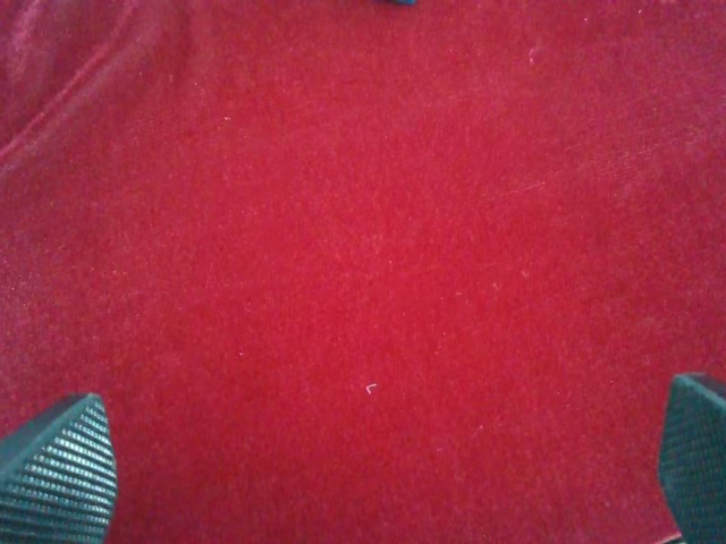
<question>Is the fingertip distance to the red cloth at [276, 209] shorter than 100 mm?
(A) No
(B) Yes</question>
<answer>(A)</answer>
